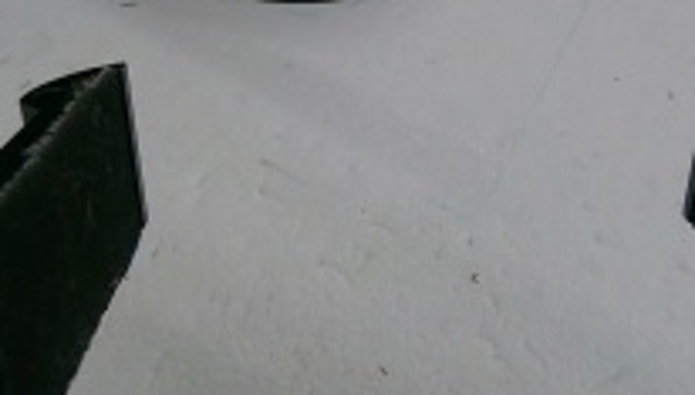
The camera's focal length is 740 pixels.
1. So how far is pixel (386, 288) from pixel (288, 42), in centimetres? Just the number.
10.2
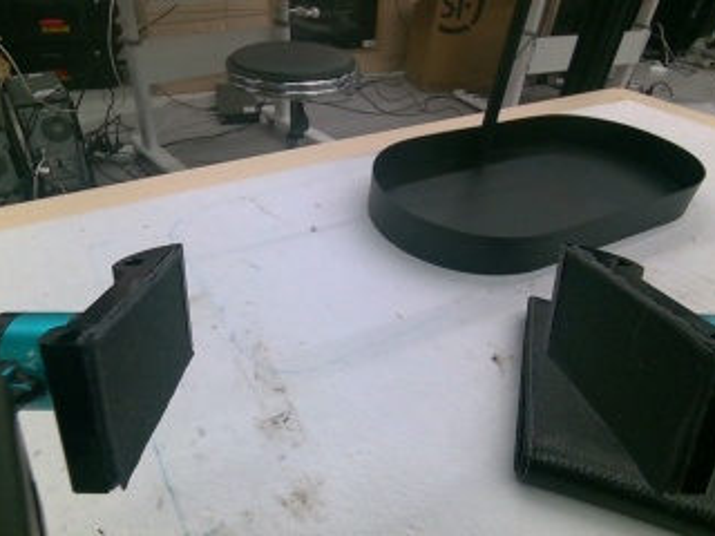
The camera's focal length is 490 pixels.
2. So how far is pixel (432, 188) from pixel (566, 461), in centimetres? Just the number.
25.5
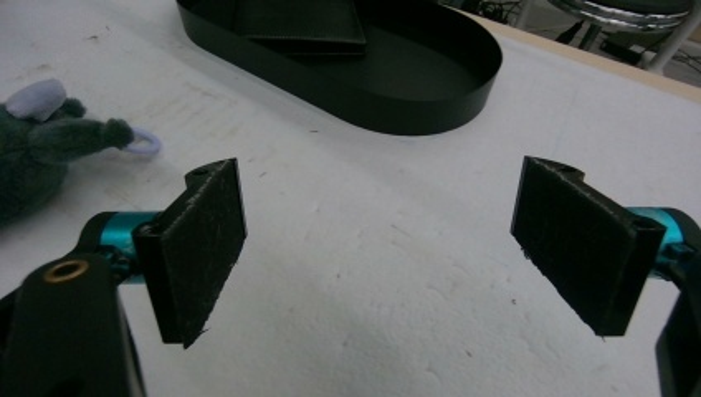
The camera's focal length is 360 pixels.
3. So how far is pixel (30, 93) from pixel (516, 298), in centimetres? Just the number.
25.5
